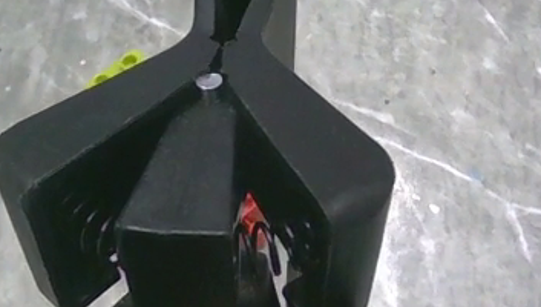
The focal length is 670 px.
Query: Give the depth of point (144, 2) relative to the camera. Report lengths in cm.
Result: 39.9 centimetres
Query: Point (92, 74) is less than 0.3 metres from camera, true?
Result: no
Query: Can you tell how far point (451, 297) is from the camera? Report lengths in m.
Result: 0.304 metres
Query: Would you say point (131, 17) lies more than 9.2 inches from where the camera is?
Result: yes
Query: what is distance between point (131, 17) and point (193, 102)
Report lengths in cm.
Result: 28.9 centimetres
